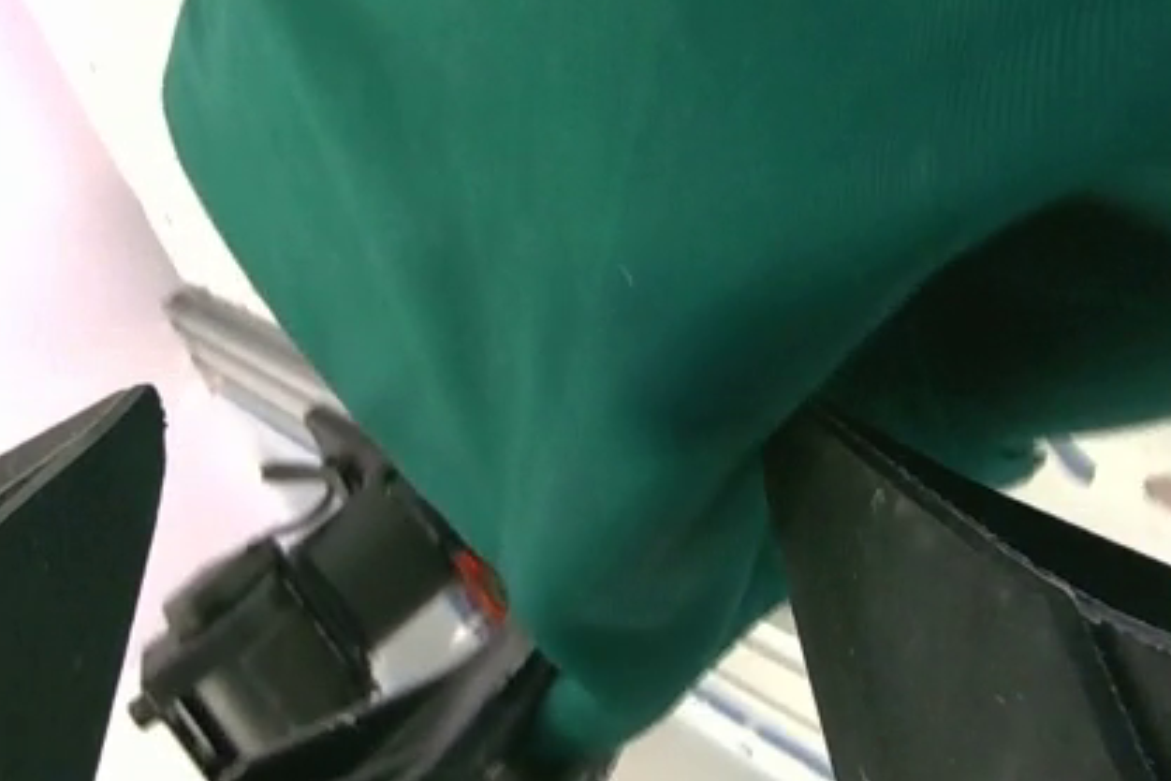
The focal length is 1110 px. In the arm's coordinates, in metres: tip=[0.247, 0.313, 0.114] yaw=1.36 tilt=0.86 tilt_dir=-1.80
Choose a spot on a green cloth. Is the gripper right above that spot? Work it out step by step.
Green cloth: pixel (739, 4)
Where the gripper would land: (537, 359)
Offset right in the picture ≈ 0.011 m
Offset up in the picture ≈ 0.059 m
Picture right, in the arm's axes = (cos(yaw), sin(yaw)) = (cos(1.36), sin(1.36)) = (0.209, 0.978)
Picture up, in the arm's axes = (-sin(yaw), cos(yaw)) = (-0.978, 0.209)
Move = offset right * picture right + offset up * picture up = 0.011 * (0.209, 0.978) + 0.059 * (-0.978, 0.209) = (-0.055, 0.023) m
New position = tip + move = (0.247, 0.313) + (-0.055, 0.023) = (0.192, 0.336) m
Length of the move = sqrt((-0.055)^2 + 0.023^2) = 0.060 m
Lined up (within 0.02 m)? 0.060 >= 0.02, so no
